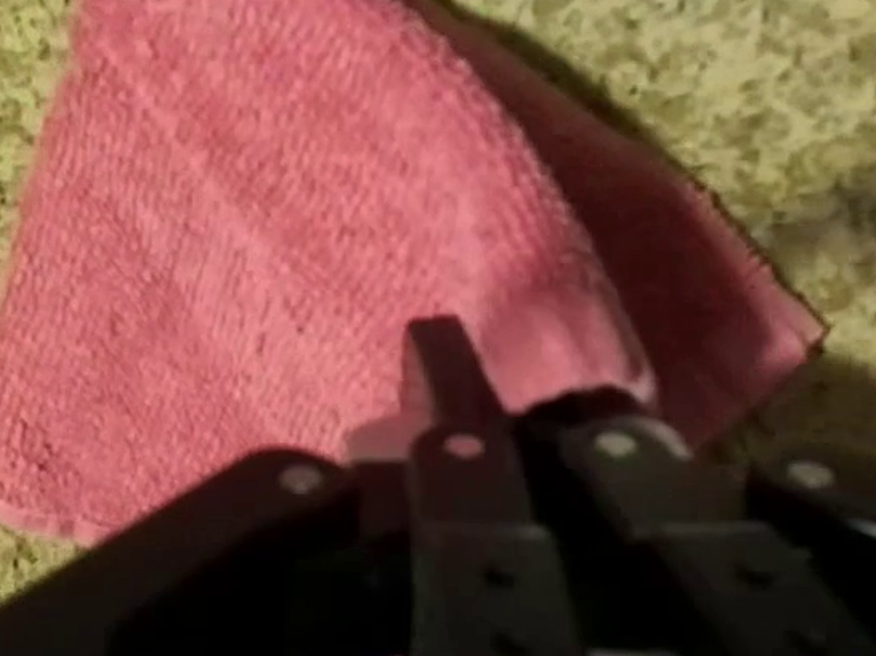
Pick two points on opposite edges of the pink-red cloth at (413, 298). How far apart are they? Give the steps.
Physical size ≈ 14.7 cm
Endpoints: (38, 150), (728, 424)
Size in the image = √((728 − 38)² + (424 − 150)²) = 742 px
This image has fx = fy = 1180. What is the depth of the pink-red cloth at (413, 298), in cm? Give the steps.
Depth = focal length × physical size ÷ size in the image = 1180 × 14.7 ÷ 742 = 23.4 cm
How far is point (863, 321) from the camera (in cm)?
20.3
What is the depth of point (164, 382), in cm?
25.4
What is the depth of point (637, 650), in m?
0.11
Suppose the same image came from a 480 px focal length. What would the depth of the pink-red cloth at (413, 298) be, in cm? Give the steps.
Depth = focal length × physical size ÷ size in the image = 480 × 14.7 ÷ 742 = 9.5 cm
